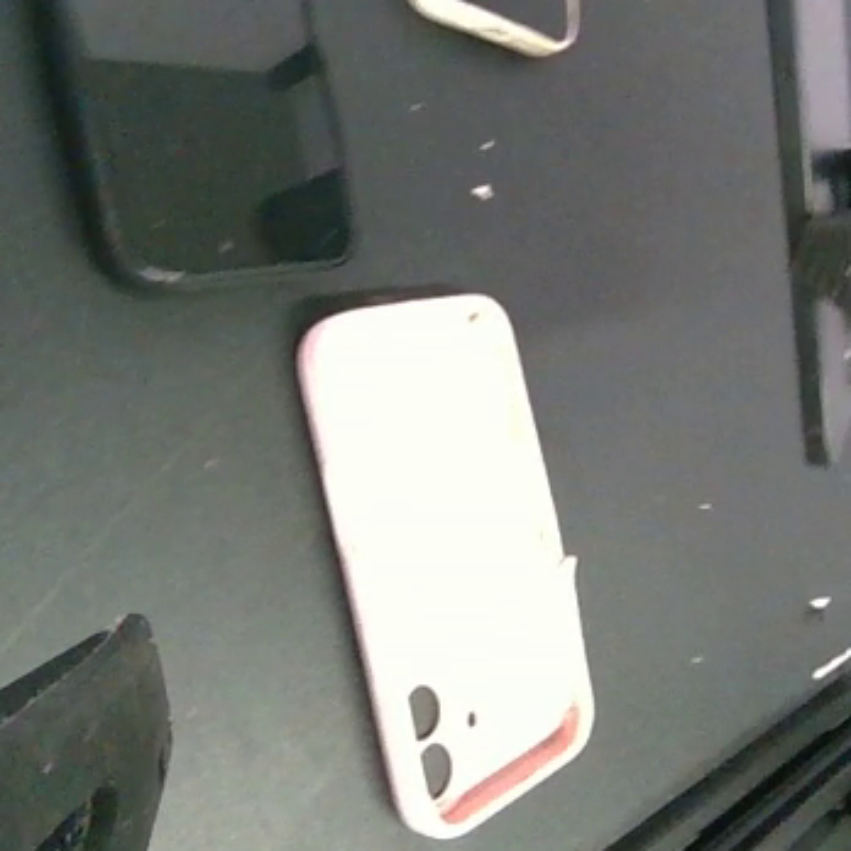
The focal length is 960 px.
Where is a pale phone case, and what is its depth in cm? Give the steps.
Pixel: (460, 578)
Edge pixels: (399, 304), (510, 801)
Apparent size = √((510 - 399)² + (801 - 304)²) = 509 px
True size ≈ 15.2 cm
Depth = focal length · true size / apparent size = 960 · 15.2 / 509 = 28.7 cm
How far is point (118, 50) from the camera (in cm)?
23.4
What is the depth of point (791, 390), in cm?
45.5
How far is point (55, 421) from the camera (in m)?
0.22
